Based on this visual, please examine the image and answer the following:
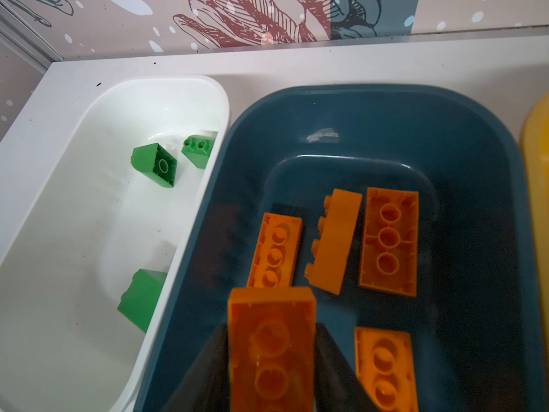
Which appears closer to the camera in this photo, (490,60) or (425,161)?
(425,161)

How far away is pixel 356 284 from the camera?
0.550ft

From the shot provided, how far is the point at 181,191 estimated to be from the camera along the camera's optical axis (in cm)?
23.7

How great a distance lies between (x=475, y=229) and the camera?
0.13 metres

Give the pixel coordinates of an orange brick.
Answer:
[272, 356]

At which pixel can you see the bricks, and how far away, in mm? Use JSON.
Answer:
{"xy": [389, 238], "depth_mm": 155}

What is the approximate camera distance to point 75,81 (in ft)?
1.22

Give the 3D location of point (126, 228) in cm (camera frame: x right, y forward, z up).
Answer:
(-15.6, 23.9, -2.2)

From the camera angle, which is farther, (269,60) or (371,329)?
(269,60)

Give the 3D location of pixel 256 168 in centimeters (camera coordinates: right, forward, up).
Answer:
(-1.6, 19.3, 2.9)

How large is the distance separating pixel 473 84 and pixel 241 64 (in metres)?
0.24

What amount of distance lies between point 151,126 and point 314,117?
0.632ft

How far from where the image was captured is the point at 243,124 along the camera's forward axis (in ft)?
0.54

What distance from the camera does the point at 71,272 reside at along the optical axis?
22.4 cm

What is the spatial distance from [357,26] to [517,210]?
10.07 inches

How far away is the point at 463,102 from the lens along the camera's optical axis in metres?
0.13

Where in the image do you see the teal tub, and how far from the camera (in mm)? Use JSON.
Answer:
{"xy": [369, 118], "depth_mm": 161}

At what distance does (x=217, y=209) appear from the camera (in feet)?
0.52

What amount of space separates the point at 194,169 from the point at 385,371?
0.22 meters
